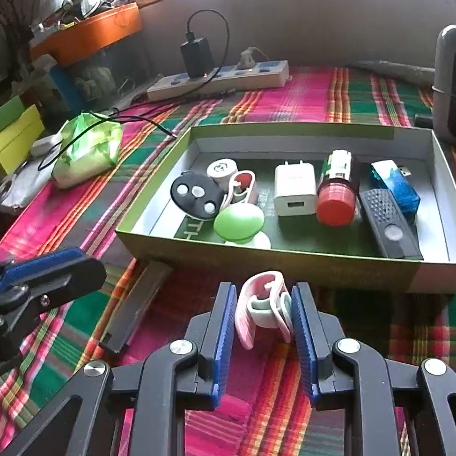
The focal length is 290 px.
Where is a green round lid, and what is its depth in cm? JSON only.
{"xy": [239, 224], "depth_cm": 18.1}
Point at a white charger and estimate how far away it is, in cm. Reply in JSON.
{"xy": [294, 189], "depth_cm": 21.2}
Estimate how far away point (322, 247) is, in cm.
19.7
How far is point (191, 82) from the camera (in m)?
0.45
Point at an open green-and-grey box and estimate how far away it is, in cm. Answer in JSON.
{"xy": [444, 274], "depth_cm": 13.9}
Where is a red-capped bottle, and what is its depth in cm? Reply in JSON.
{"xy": [337, 190], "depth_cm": 19.2}
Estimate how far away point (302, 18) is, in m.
0.46
